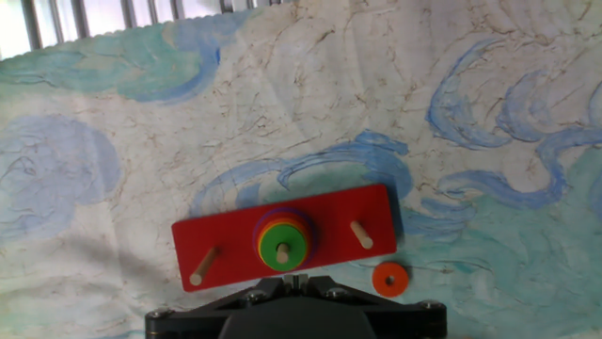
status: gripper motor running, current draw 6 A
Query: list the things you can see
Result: pegged base, stacked rings, loose ring, patterned cloth, gripper
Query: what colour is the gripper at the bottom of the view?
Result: the gripper is black.
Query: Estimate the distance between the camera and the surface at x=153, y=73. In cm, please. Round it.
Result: 35
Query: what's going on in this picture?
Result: a gripper is over a peg toy with stacked rings, and one loose ring lies beside it on a painted-looking cloth.
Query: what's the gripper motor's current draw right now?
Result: 6 A
